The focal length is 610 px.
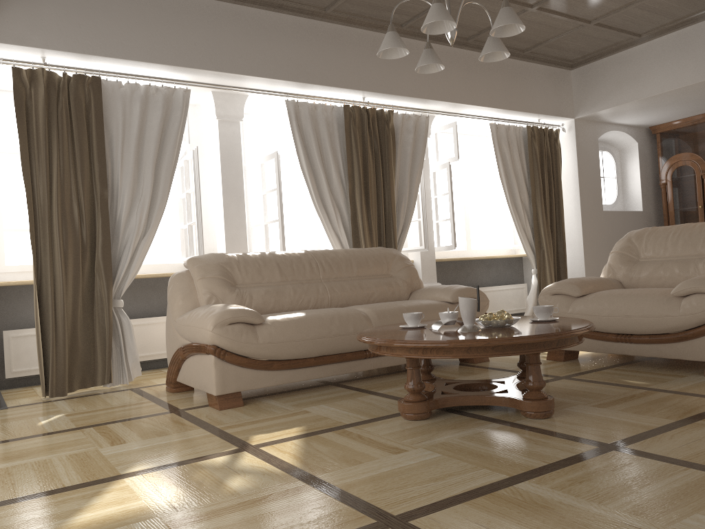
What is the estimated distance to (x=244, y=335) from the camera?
3.38 metres

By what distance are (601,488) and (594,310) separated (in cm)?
226

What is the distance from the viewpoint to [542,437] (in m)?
2.43

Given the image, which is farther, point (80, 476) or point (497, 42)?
point (497, 42)

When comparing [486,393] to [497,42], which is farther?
[497,42]

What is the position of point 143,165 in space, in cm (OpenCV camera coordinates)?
(-155, -73, 453)

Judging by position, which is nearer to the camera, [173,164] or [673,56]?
[173,164]

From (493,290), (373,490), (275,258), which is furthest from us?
(493,290)

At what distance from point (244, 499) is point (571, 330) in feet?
5.05

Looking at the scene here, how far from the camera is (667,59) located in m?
6.04

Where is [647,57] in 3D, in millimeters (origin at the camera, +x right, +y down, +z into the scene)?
(3001, -2104, 6210)

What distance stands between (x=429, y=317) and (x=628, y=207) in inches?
191

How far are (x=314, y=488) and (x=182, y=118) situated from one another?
3451 mm

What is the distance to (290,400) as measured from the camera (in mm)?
3469

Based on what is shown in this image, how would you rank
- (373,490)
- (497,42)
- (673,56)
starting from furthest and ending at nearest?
1. (673,56)
2. (497,42)
3. (373,490)

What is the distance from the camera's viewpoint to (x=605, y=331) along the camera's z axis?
12.8 ft

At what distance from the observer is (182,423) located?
3073mm

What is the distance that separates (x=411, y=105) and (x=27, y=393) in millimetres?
4123

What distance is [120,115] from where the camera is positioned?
14.5ft

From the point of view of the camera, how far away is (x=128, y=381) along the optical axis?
435 centimetres

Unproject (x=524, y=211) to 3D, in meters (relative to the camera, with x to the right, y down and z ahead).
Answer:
(1.88, -0.58, 6.68)

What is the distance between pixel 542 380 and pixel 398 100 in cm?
368

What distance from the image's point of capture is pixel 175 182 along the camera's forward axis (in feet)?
18.1
